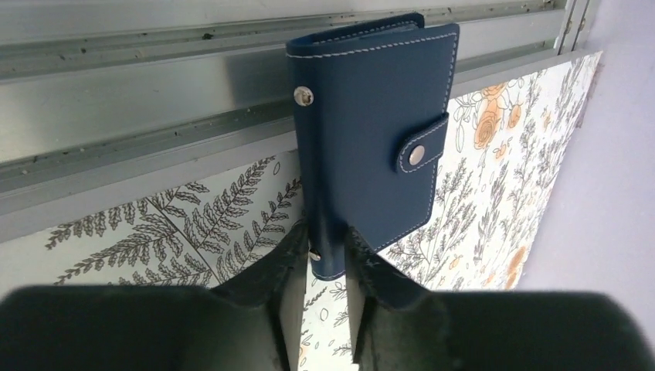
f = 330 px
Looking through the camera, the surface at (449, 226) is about 25cm away.
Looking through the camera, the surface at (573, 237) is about 39cm away.
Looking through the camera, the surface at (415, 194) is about 17cm away.
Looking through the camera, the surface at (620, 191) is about 34cm away.
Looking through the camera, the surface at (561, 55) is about 27cm away.
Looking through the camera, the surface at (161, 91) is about 11cm away.
